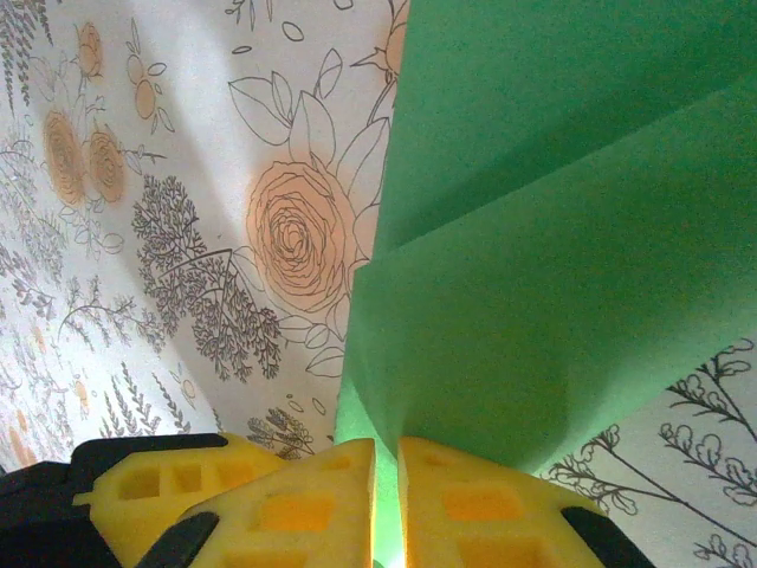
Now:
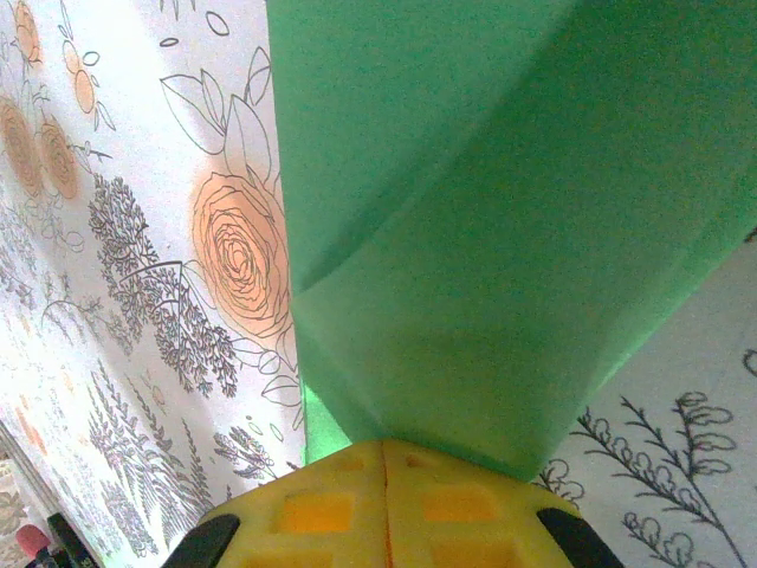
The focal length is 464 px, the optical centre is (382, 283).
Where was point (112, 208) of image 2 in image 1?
[161, 206]
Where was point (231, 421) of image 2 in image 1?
[269, 403]
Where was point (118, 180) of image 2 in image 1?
[171, 178]
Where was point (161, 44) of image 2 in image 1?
[233, 52]
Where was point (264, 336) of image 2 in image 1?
[314, 311]
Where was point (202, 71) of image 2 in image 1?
[273, 73]
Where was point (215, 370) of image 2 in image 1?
[257, 353]
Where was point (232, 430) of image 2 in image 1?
[269, 412]
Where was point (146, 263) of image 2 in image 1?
[191, 255]
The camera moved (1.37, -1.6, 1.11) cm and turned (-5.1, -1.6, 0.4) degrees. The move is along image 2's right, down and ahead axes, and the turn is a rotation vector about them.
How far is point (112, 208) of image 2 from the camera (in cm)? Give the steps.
In image 1: (161, 206)
Lens distortion: small
Without the rotation = (161, 206) rotated by (5.1, 1.6, -0.4) degrees = (172, 166)
Disparity in x = 172 - 112 = 60 px
Pixels from centre = 172 - 382 = -210 px
Depth = (focal length * move right - pixels from centre * move ahead) / disparity = (464 * 1.37 - (-210) * 1.11) / 60 = (635.68 - (-233.1)) / 60 = 868.78 / 60 = 14.5 cm
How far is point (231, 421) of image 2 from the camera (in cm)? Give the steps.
In image 1: (269, 403)
Lens distortion: small
Without the rotation = (269, 403) rotated by (5.1, 1.6, -0.4) degrees = (285, 360)
Disparity in y = 360 - 421 = -61 px
Pixels from centre = 360 - 283 = 77 px
Depth = (focal length * move down - pixels from centre * move ahead) / disparity = (464 * (-1.6) - 77 * 1.11) / (-61) = (-742.4 - 85.47) / (-61) = -827.87 / (-61) = 13.6 cm
